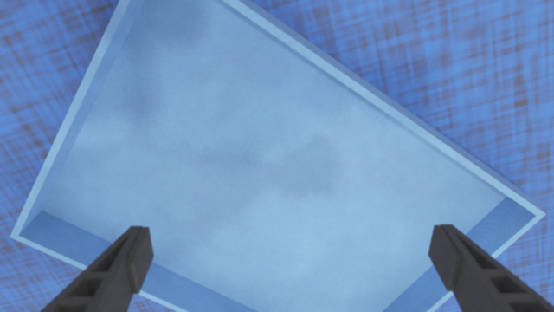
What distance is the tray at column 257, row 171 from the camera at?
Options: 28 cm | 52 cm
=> 28 cm
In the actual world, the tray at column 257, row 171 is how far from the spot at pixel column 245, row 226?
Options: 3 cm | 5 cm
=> 5 cm
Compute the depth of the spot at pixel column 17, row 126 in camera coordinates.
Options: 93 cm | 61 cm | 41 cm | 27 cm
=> 27 cm
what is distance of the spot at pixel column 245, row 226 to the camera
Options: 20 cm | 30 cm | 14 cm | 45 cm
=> 30 cm
